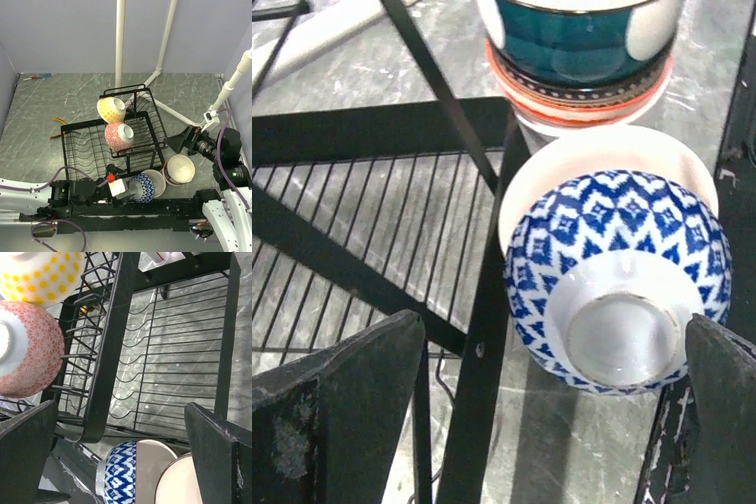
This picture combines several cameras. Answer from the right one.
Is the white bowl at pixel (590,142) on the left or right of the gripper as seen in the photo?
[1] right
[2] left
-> 1
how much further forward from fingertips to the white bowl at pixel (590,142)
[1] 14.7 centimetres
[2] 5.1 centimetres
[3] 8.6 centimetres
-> 1
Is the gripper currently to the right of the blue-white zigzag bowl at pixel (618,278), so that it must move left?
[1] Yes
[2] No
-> 2
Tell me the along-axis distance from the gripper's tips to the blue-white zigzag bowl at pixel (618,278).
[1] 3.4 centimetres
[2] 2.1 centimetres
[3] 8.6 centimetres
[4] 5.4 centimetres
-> 1
